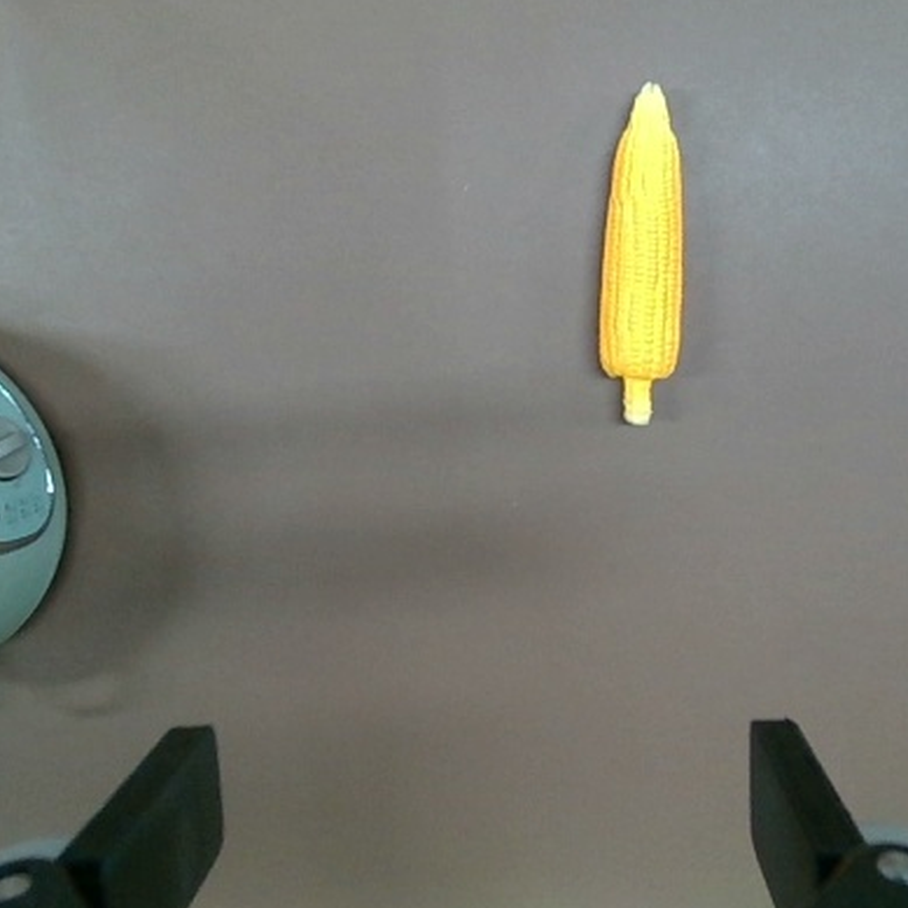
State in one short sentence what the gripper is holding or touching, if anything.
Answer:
The gripper is open and does not appear to be holding or touching anything.
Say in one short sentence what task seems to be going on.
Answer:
The gripper may be about to pick up the corn, but the task isn't clear from this photo alone.
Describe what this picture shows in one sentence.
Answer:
A yellow ear of corn lies on a plain grayish-brown surface, with part of a rounded pale green object at the left edge and two dark gripper fingers at the bottom corners.
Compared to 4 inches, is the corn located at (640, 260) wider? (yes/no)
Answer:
No
